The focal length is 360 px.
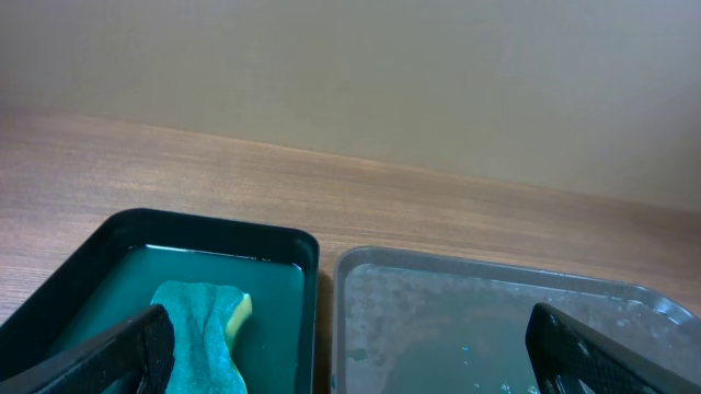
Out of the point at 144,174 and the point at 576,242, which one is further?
the point at 576,242

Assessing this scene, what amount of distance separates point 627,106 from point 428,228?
0.416 meters

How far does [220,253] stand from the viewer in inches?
13.63

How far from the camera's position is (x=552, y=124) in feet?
1.959

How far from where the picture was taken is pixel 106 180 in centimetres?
40.6

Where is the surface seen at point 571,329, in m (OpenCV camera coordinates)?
(0.047, 0.028, 0.075)

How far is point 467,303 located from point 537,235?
0.239 m

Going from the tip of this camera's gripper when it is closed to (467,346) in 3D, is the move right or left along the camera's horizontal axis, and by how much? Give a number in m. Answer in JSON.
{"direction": "right", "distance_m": 0.106}

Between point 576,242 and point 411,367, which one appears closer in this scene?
point 411,367

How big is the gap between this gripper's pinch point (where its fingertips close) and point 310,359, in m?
0.174

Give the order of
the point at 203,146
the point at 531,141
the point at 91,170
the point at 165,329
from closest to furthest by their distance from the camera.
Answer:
the point at 165,329
the point at 91,170
the point at 203,146
the point at 531,141

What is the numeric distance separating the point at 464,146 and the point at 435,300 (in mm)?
334

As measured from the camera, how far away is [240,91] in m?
0.548

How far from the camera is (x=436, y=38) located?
521mm

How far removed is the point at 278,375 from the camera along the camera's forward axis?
10.08 inches

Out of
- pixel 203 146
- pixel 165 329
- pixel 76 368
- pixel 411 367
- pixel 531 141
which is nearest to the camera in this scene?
pixel 76 368

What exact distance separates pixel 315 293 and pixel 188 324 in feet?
0.319

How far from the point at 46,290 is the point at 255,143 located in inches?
14.85

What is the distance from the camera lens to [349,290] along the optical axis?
0.348m

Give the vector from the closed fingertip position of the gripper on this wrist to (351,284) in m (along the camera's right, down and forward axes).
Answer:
(0.000, 0.051, 0.261)

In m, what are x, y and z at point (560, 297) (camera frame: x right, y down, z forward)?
(0.244, 0.115, 0.414)

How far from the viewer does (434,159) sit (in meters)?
0.624

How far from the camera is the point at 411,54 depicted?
0.531 m

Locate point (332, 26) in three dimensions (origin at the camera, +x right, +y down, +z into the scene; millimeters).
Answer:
(-28, -247, 507)

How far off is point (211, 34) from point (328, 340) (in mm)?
450

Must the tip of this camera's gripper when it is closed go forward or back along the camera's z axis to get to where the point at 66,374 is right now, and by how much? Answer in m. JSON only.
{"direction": "back", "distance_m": 0.032}

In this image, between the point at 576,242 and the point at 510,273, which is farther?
the point at 576,242
